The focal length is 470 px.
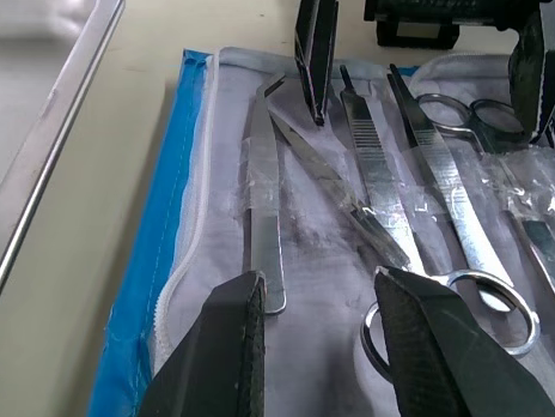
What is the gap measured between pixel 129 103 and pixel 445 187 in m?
0.13

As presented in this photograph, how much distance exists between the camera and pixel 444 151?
166 millimetres

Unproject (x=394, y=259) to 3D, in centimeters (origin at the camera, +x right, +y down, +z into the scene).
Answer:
(3.2, 1.4, 12.7)

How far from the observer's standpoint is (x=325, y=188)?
149 mm

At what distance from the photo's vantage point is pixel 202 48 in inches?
9.05

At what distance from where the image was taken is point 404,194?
0.491 feet

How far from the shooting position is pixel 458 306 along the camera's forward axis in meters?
0.07

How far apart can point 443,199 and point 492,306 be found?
42 millimetres

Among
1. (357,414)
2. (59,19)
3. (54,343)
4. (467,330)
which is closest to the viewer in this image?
(467,330)

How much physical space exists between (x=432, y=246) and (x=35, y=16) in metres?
0.23

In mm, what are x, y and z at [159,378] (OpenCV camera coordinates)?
(-17, 24, 66)

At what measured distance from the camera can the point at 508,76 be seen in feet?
0.65

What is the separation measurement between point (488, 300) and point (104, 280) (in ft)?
0.34

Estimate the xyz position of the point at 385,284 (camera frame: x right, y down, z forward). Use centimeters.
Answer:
(2.1, 1.5, 9.2)

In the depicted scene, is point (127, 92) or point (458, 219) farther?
point (127, 92)

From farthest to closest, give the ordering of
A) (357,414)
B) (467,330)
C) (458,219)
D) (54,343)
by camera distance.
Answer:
(458,219) > (54,343) > (357,414) > (467,330)

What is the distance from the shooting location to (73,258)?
5.52 inches

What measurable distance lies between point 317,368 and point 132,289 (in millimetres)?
50

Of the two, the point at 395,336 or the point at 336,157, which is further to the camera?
the point at 336,157

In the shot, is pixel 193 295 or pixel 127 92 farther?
pixel 127 92

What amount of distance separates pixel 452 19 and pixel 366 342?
16.3cm

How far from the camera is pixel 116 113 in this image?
0.635 ft

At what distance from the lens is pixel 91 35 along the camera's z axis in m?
0.20
